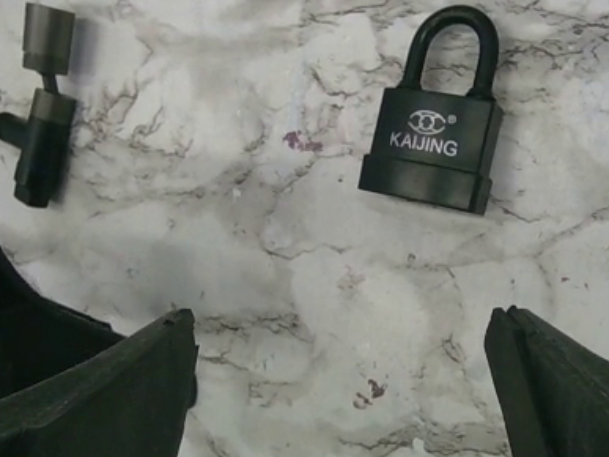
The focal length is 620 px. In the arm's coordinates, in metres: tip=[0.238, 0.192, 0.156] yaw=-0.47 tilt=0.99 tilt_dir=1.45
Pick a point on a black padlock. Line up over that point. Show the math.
Black padlock: at (435, 137)
Where the gripper would land: (511, 294)
Gap right in the picture ≈ -0.023 m
Gap up in the picture ≈ 0.067 m
Picture right, in the arm's axes = (cos(yaw), sin(yaw)) = (cos(-0.47), sin(-0.47)) = (0.892, -0.453)
Picture up, in the arm's axes = (-sin(yaw), cos(yaw)) = (0.453, 0.892)
Move = gap right * picture right + gap up * picture up = -0.023 * (0.892, -0.453) + 0.067 * (0.453, 0.892) = (0.010, 0.070) m
Goal = tip + move = (0.238, 0.192) + (0.010, 0.070) = (0.248, 0.262) m
Length of the move = sqrt(0.010^2 + 0.070^2) = 0.071 m
Already lined up (within 0.02 m)? 0.071 >= 0.02, so no
